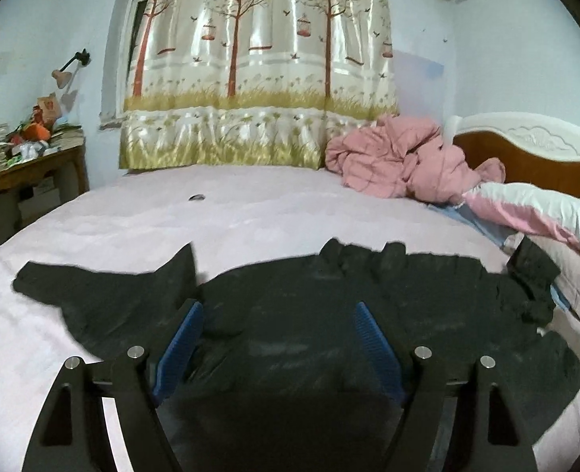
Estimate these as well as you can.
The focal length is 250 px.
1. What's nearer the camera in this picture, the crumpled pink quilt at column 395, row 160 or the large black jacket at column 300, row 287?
large black jacket
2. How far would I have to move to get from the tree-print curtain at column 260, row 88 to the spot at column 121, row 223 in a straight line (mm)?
953
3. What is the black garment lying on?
The black garment is lying on the bed.
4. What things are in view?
Black garment, bed, curtain, pink bedding, headboard, wall lamp, cluttered table, gripper fingers
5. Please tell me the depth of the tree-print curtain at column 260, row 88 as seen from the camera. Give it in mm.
1085
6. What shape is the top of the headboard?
The top of the headboard is curved.
